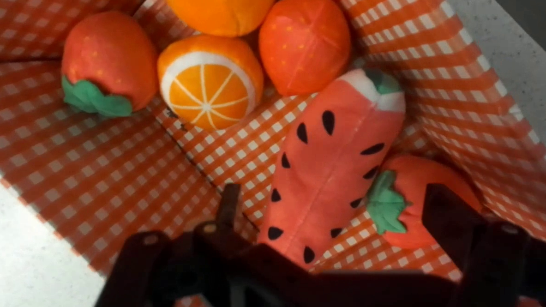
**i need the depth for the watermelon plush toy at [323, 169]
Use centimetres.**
17.2 centimetres

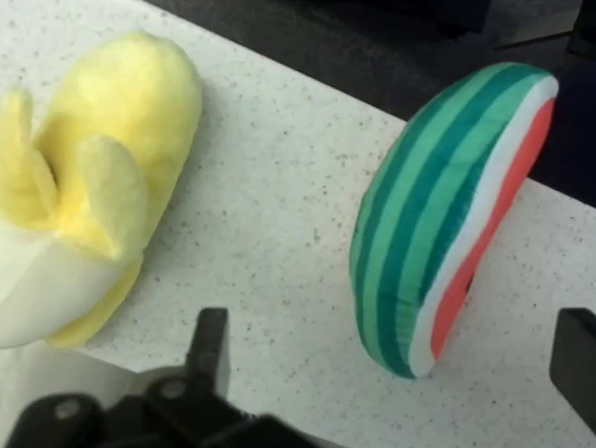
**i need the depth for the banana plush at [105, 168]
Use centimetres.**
17.1 centimetres

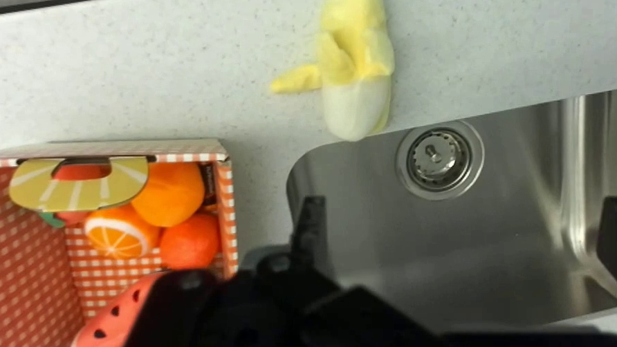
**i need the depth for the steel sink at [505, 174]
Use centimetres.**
64.1 centimetres

